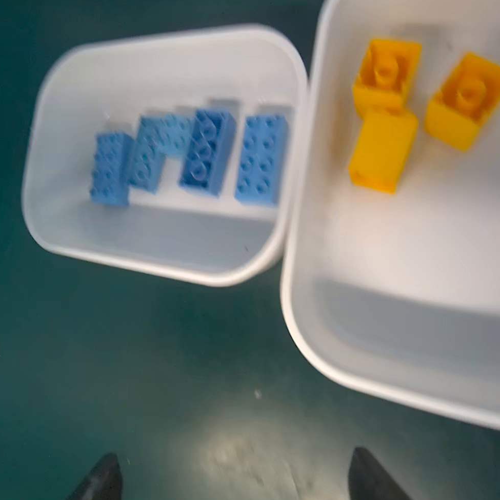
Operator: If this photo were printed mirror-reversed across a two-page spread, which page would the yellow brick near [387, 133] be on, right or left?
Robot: left
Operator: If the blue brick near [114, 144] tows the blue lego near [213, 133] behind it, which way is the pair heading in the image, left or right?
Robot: left
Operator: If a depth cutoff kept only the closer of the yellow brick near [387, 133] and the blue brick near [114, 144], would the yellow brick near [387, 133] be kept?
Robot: yes
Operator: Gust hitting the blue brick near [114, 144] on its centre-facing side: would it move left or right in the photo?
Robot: left
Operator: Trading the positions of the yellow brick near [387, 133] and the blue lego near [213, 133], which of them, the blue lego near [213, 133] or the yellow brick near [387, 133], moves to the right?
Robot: the blue lego
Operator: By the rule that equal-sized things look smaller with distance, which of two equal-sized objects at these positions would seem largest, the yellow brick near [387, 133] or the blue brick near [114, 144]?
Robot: the yellow brick
